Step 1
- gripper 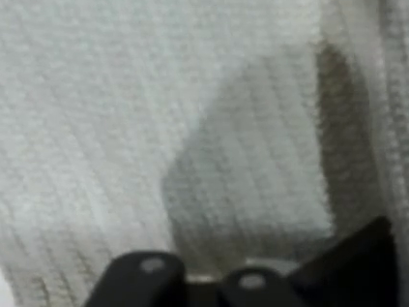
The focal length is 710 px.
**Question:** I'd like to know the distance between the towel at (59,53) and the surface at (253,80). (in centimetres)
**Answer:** 4.2 cm.

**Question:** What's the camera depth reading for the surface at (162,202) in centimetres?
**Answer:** 16.4 cm.

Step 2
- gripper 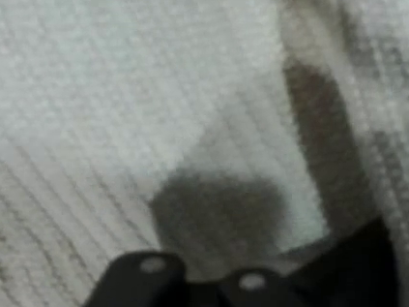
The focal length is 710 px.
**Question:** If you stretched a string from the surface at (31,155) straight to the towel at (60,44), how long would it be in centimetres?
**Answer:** 2.5 cm.

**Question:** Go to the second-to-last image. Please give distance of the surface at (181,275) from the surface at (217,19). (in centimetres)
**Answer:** 6.0 cm.

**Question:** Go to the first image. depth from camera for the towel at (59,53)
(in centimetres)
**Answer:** 15.7 cm.

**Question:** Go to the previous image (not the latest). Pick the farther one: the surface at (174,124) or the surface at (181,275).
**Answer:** The surface at (174,124).

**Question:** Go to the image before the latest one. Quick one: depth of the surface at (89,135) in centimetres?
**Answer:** 16.1 cm.

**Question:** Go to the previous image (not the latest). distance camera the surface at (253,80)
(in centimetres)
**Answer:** 15.7 cm.

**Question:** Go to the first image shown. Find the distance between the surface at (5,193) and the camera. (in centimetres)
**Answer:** 16.4 cm.

